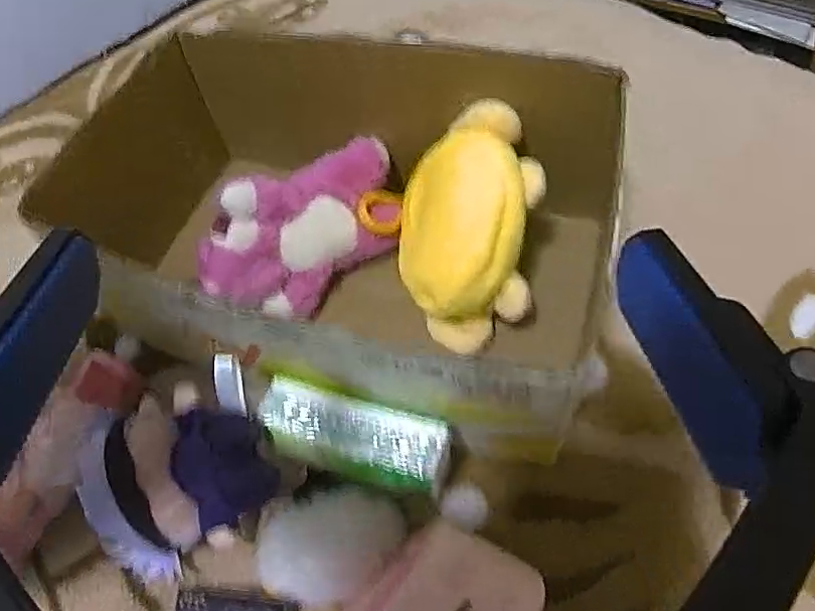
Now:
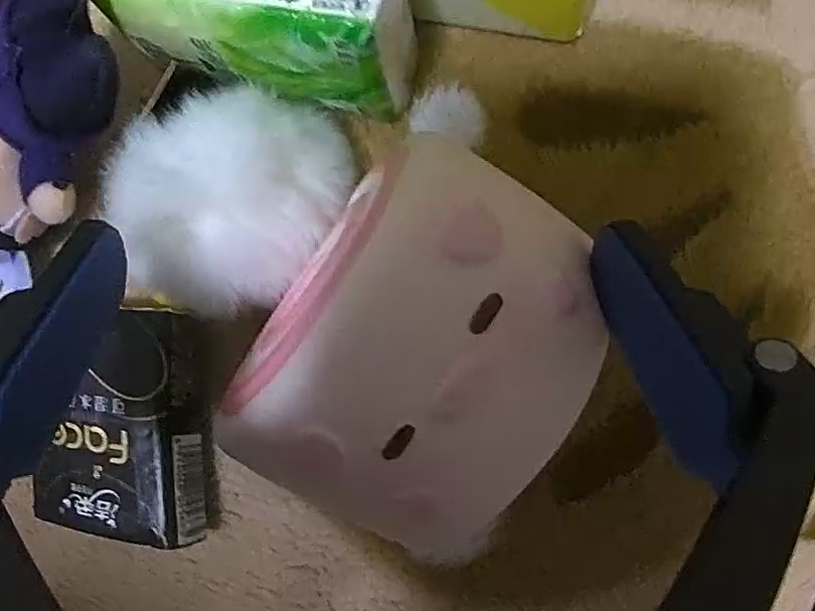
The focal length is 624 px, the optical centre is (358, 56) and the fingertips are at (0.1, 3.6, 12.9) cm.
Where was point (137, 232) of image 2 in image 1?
[277, 560]
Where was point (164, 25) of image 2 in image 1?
[306, 456]
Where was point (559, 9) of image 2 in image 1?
[539, 454]
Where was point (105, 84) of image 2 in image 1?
[269, 484]
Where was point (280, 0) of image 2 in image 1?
[381, 459]
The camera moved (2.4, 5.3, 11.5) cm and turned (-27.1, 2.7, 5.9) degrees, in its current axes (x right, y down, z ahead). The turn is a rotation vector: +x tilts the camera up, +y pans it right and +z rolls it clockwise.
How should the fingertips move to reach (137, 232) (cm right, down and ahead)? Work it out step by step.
Match in image 1: (277, 560)
Lens distortion: too large to triangulate
Estimated depth ~ 12.7 cm
Right of the camera ~ -4.9 cm
Down from the camera ~ 3.9 cm
Offset = (right, down, depth) - fingertips = (-4.9, 3.9, 12.7) - (0.1, 3.6, 12.9) = (-5.0, 0.3, -0.2) cm
Would closing now pinch that exact spot? maybe
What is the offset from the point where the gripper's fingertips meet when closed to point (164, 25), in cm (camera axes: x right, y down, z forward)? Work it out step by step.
Match in image 1: (306, 456)
Lens distortion: significant, but it mostly cancels in the depth
Corrected for the turn = (306, 456) rotated by (27.1, -2.7, -5.9) degrees = (307, 122)
Parallax in x = 307 - 164 = 143 px
Pixels from centre = 307 - 358 = -51 px
Depth = (focal length * move right - pixels from centre * move ahead) / parallax = (624 * 2.4 - (-51) * 11.5) / 143 = (1497.6 - (-586.5)) / 143 = 2084.1 / 143 = 14.6 cm
Right of the camera ~ -4.7 cm
Down from the camera ~ -0.7 cm
Offset = (right, down, depth) - fingertips = (-4.7, -0.7, 14.6) - (0.1, 3.6, 12.9) = (-4.8, -4.3, 1.7) cm
Would closing now pinch that exact spot? no
